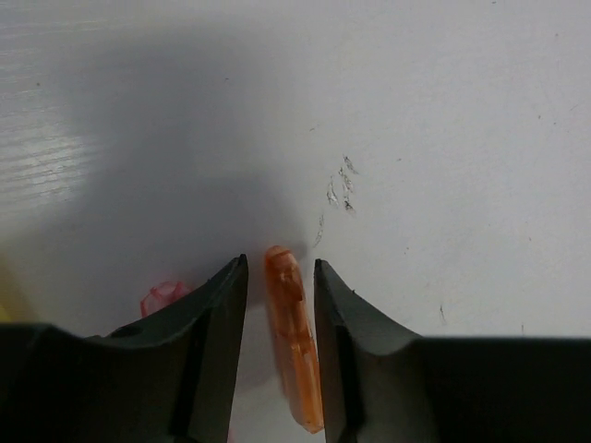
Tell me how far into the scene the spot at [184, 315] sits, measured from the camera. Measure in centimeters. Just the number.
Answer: 8.7
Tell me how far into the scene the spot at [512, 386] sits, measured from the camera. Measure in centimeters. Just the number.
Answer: 3.1
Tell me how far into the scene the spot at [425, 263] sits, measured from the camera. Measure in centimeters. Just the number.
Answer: 19.8
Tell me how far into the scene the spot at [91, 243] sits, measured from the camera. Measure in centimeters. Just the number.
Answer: 12.7
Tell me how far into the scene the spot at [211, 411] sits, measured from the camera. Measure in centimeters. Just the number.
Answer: 9.3
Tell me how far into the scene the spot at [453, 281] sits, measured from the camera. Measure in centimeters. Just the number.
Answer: 21.1
